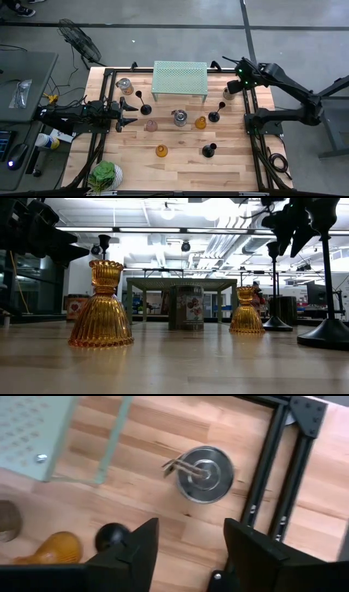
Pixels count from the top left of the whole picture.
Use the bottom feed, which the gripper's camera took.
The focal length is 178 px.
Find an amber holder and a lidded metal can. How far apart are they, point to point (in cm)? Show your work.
Amber holder: at (52, 550), depth ≈ 28.4 cm
Lidded metal can: at (206, 479), depth ≈ 23.4 cm
Difference across the image ≈ 26.5 cm
Depth difference = 28.4 - 23.4 = 5.0 cm
Straight-line distance = √(difference across the image² + depth difference²) = √(26.5² + 5.0²) = 27.0 cm
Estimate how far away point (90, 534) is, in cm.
31.9
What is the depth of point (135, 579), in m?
0.06
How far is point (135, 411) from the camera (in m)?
0.32
